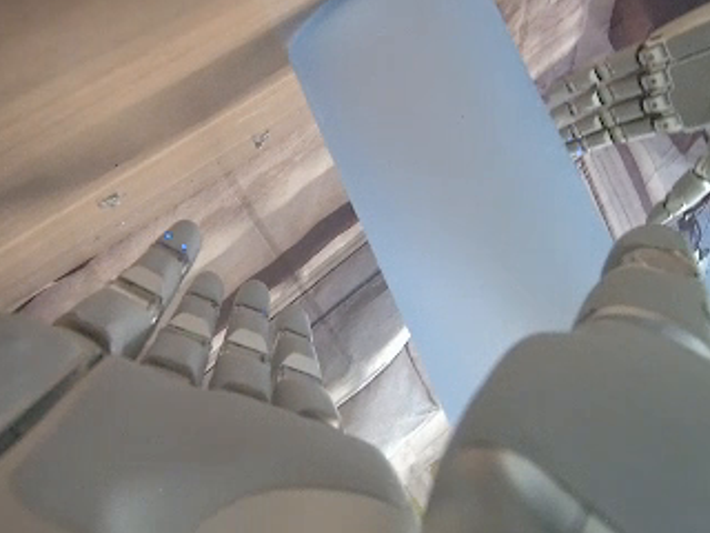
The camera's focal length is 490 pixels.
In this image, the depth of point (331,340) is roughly 801 mm.
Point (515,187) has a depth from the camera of 174 mm.
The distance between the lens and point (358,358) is 808 mm.
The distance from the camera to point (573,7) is 1001 mm.
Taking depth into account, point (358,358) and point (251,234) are 253 mm apart.
